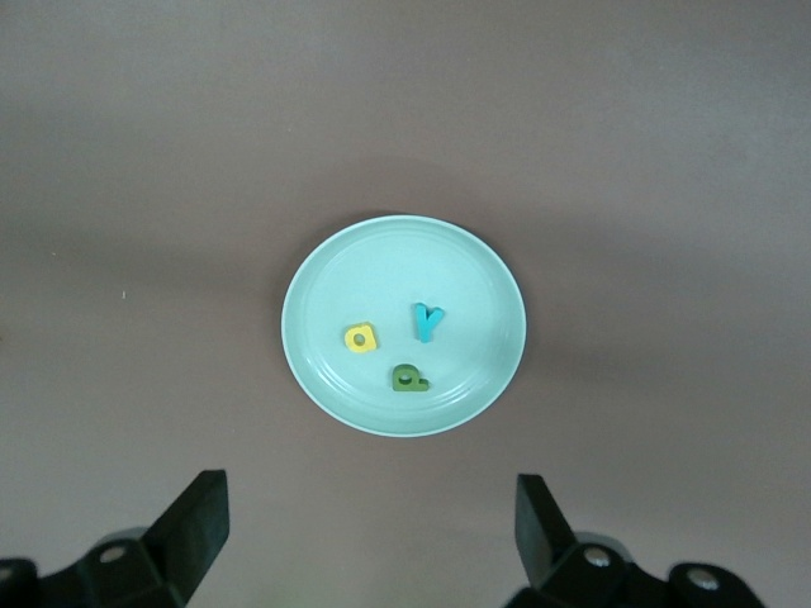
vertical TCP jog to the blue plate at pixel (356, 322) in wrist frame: 17 millimetres up
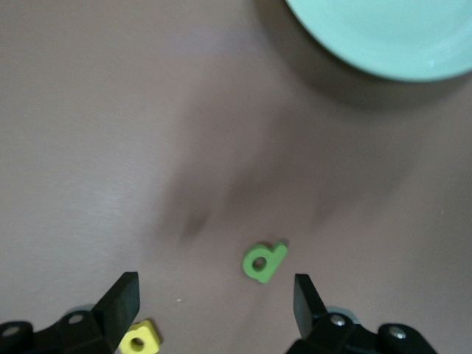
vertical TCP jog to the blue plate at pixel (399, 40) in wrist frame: 148 millimetres up
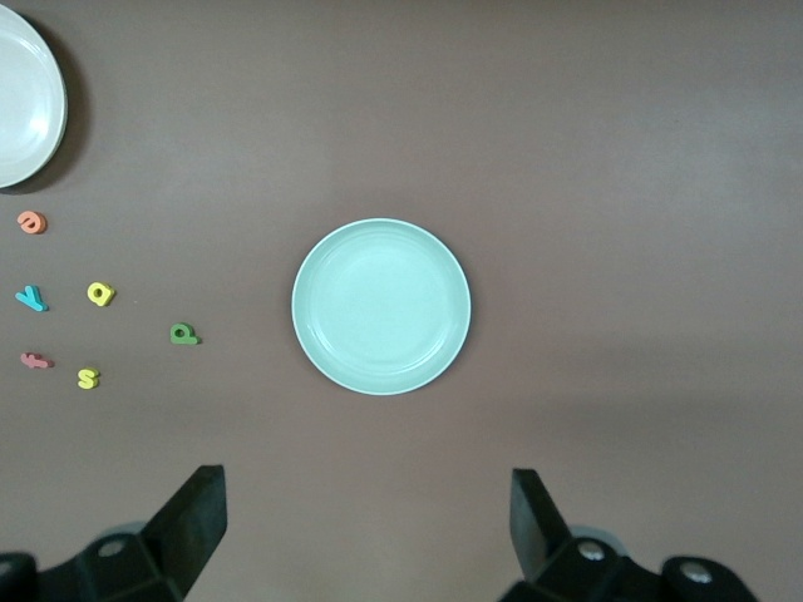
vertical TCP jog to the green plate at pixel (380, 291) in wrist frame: 27 millimetres up
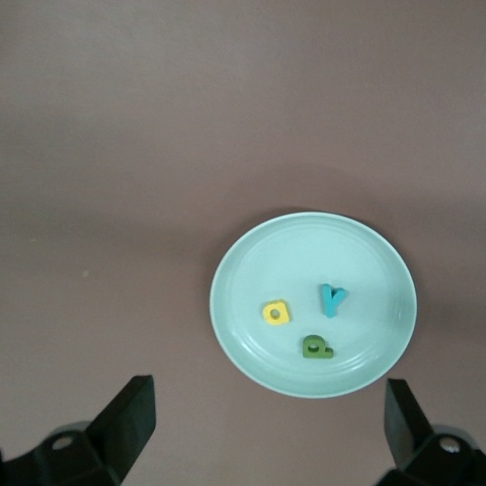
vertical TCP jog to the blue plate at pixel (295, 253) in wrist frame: 26 millimetres up
